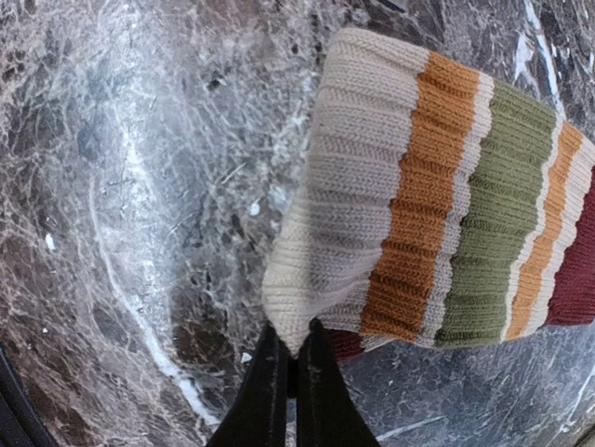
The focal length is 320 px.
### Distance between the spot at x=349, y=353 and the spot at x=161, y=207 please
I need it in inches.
roughly 2.7 in

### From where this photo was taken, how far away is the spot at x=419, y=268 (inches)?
roughly 3.2 in

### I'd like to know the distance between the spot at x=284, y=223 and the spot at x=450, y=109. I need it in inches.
roughly 2.1 in

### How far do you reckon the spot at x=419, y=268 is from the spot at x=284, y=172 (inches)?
roughly 1.8 in

